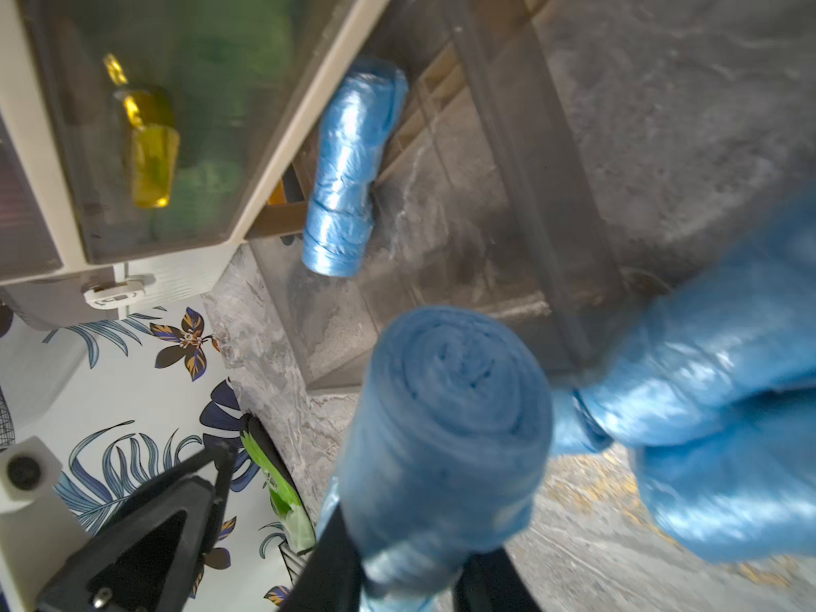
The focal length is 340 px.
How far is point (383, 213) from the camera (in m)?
0.236
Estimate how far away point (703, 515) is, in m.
0.111
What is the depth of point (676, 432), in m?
0.113
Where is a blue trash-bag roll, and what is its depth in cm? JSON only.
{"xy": [362, 113], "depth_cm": 16.7}
